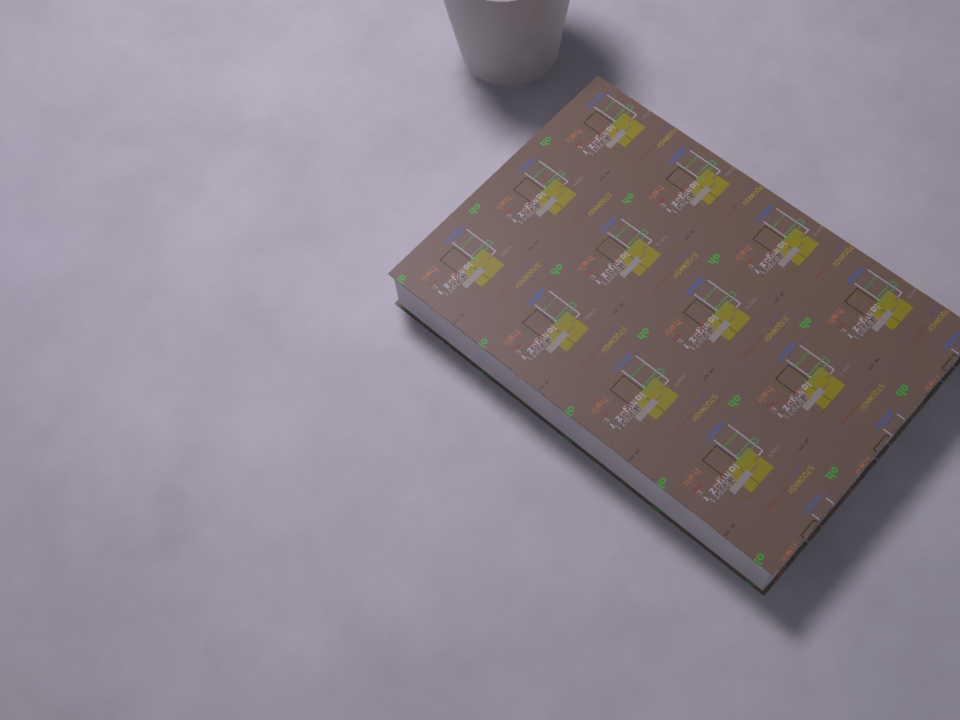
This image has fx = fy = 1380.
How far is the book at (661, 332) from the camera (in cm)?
72.5
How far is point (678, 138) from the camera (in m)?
0.74
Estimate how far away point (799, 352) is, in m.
0.68
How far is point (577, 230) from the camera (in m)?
0.71
